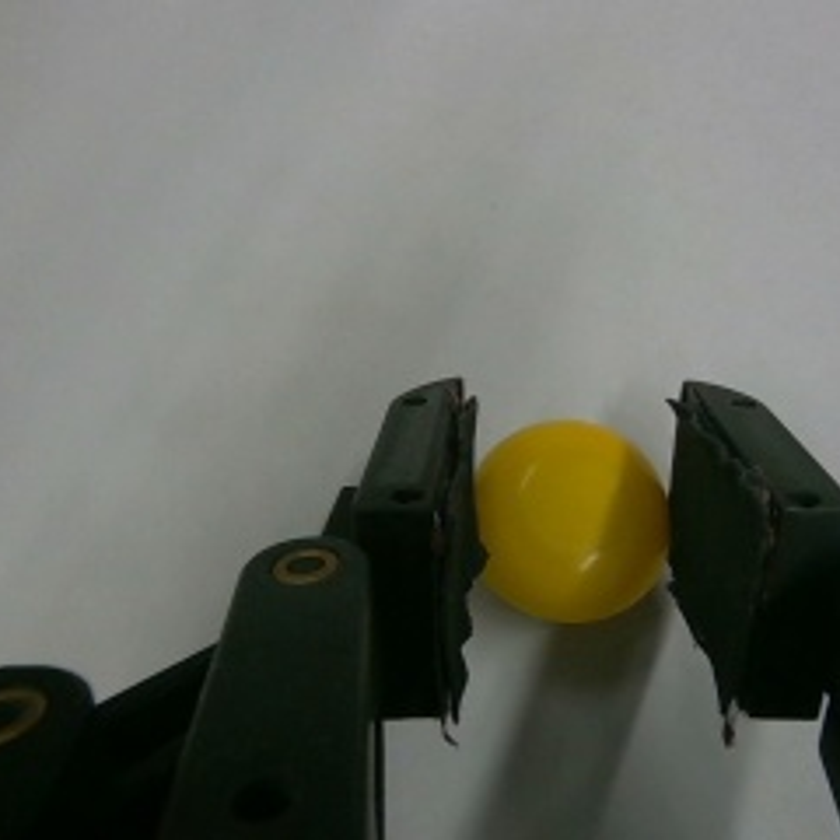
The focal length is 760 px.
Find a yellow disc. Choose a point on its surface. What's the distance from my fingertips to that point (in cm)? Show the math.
Where the fingertips would meet: pixel (565, 471), depth ≈ 11.4 cm
Yellow disc: pixel (568, 498), depth ≈ 9.0 cm
Ahead = object depth - fingertip depth = 9.0 - 11.4 = -2.4 cm
Right of the fingertips ≈ -0.2 cm
Down from the fingertips ≈ 0.2 cm
Straight-line distance = √(ahead² + right² + down²) = √((-2.4)² + (-0.2)² + 0.2²) = 2.4 cm
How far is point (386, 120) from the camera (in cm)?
14.7
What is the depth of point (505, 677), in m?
0.11
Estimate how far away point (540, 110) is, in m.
0.15
